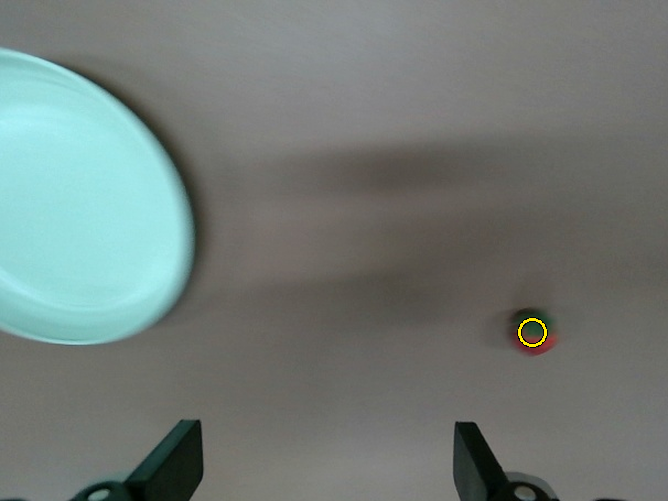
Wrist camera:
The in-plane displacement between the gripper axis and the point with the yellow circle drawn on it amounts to 14.1 centimetres to the right and 0.2 centimetres up.
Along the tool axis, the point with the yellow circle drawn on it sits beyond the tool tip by 15.1 centimetres.
